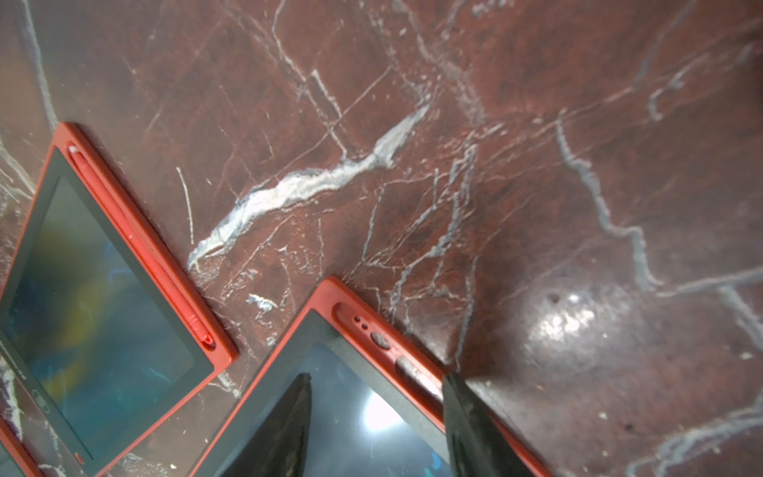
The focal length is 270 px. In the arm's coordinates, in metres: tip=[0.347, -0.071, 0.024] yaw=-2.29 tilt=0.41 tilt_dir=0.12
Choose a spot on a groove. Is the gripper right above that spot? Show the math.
Groove: at (380, 341)
Where the gripper would land: (384, 369)
Offset right in the picture ≈ -0.002 m
Offset up in the picture ≈ 0.010 m
Picture right, in the arm's axes = (cos(yaw), sin(yaw)) = (cos(-2.29), sin(-2.29)) = (-0.659, -0.752)
Picture up, in the arm's axes = (-sin(yaw), cos(yaw)) = (0.752, -0.659)
Move = offset right × picture right + offset up × picture up = -0.002 × (-0.659, -0.752) + 0.010 × (0.752, -0.659) = (0.009, -0.005) m
Target = tip + move = (0.347, -0.071) + (0.009, -0.005) = (0.356, -0.076) m
Distance to move = √(0.009² + (-0.005)²) = 0.010 m
Lined up (within 0.02 m)? 0.010 < 0.02, so yes
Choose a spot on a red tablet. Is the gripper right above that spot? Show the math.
Red tablet: at (355, 429)
Where the gripper would land: (384, 369)
Offset right in the picture ≈ -0.013 m
Offset up in the picture ≈ -0.032 m
Picture right, in the arm's axes = (cos(yaw), sin(yaw)) = (cos(-2.29), sin(-2.29)) = (-0.659, -0.752)
Picture up, in the arm's axes = (-sin(yaw), cos(yaw)) = (0.752, -0.659)
Move = offset right × picture right + offset up × picture up = -0.013 × (-0.659, -0.752) + (-0.032) × (0.752, -0.659) = (-0.015, 0.031) m
Target = tip + move = (0.347, -0.071) + (-0.015, 0.031) = (0.332, -0.040) m
Distance to move = √((-0.015)² + 0.031²) = 0.034 m
Lined up (within 0.02 m)? 0.034 ≥ 0.02, so no
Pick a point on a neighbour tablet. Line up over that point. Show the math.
Neighbour tablet: at (103, 309)
Where the gripper would land: (384, 369)
Offset right in the picture ≈ -0.175 m
Offset up in the picture ≈ -0.005 m (measured in the arm's xy plane; from this camera angle, the point appears above the landing spot)
Picture right, in the arm's axes = (cos(yaw), sin(yaw)) = (cos(-2.29), sin(-2.29)) = (-0.659, -0.752)
Picture up, in the arm's axes = (-sin(yaw), cos(yaw)) = (0.752, -0.659)
Move = offset right × picture right + offset up × picture up = -0.175 × (-0.659, -0.752) + (-0.005) × (0.752, -0.659) = (0.112, 0.135) m
Target = tip + move = (0.347, -0.071) + (0.112, 0.135) = (0.459, 0.064) m
Distance to move = √(0.112² + 0.135²) = 0.175 m
Lined up to begin with (within 0.02 m)? 0.175 ≥ 0.02, so no
